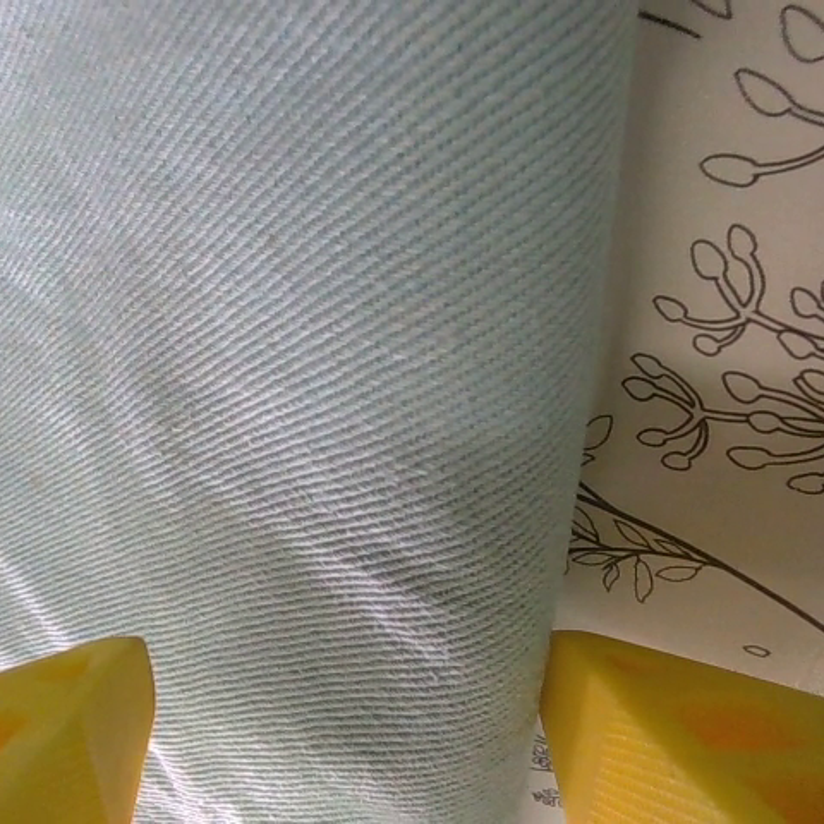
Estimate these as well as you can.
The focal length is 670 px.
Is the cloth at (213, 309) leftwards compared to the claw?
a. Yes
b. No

a

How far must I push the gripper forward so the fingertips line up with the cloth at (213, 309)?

0.7 inches.

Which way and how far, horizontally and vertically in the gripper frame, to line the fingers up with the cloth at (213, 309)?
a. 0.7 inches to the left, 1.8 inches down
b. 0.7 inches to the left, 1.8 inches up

b

